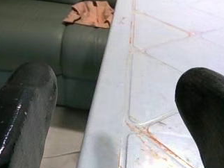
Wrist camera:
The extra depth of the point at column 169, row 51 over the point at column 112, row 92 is 92 millimeters.
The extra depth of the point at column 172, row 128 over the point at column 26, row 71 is 184 millimeters.
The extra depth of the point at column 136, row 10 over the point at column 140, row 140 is 272 millimeters.
